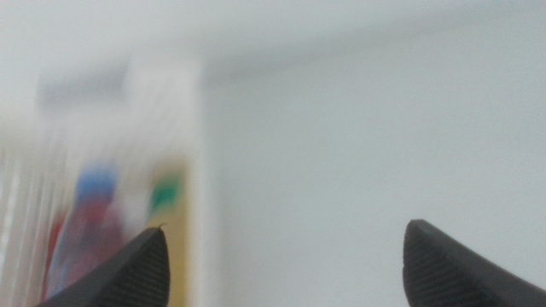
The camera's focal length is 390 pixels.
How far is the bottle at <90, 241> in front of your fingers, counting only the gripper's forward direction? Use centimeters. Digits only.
16.7
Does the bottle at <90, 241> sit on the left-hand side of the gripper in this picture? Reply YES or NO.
YES
